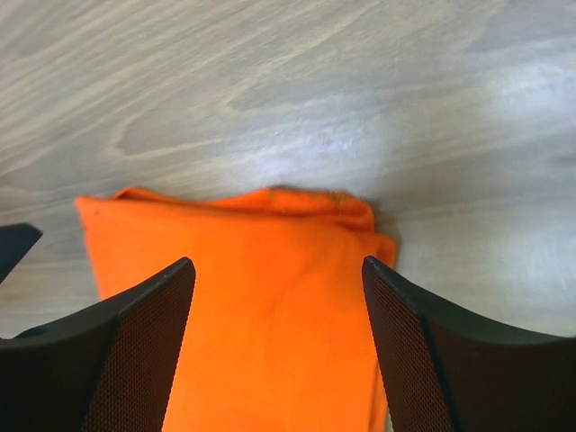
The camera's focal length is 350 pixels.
**Question:** What's the camera's distance to the spot at column 314, row 304?
**Answer:** Approx. 21.4 cm.

**Question:** What's the camera's distance to the spot at column 213, row 358?
**Answer:** Approx. 25.5 cm.

**Question:** What's the camera's distance to the spot at column 462, row 321?
**Answer:** Approx. 8.0 cm.

**Question:** What's the camera's distance to the spot at column 139, row 259?
**Answer:** Approx. 25.2 cm.

**Question:** What's the camera's distance to the spot at column 409, row 304?
**Answer:** Approx. 9.3 cm.

**Question:** What's the camera's distance to the spot at column 555, row 292?
**Answer:** Approx. 17.0 cm.

**Question:** What is the Euclidean distance between the spot at column 139, row 259 and the spot at column 213, row 358?
**Answer:** Approx. 8.9 cm.

**Question:** In three-dimensional space, how far apart are the spot at column 555, row 292 and the spot at column 409, row 304?
**Answer:** Approx. 12.6 cm.

